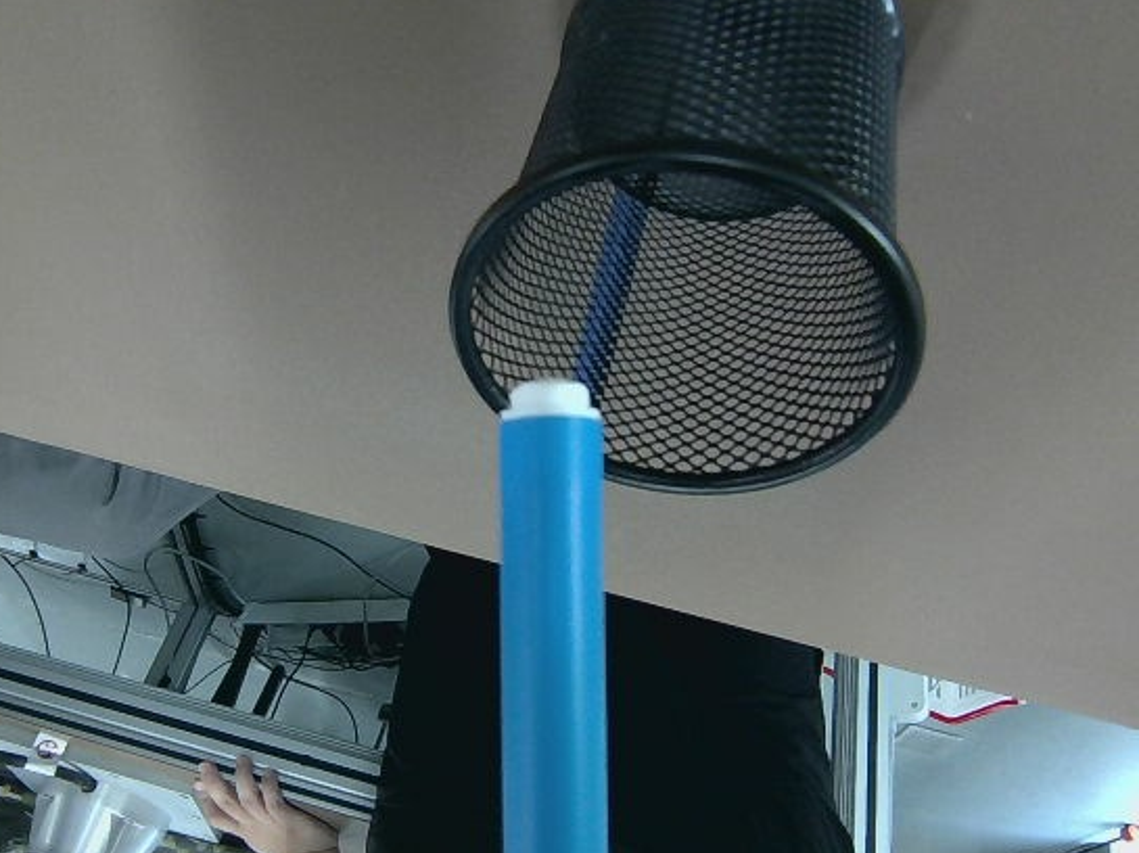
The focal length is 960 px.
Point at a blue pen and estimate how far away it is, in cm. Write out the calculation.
Location: (554, 703)
Edges: (501, 686), (606, 685)
Size in the image = sqrt((606 - 501)**2 + (686 - 685)**2) = 105 px
Physical size ~ 1.3 cm
Distance from the camera = focal length * physical size / size in the image = 960 * 1.3 / 105 = 11.9 cm
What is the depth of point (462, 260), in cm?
18.5
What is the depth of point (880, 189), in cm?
17.8
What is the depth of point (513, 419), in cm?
12.0
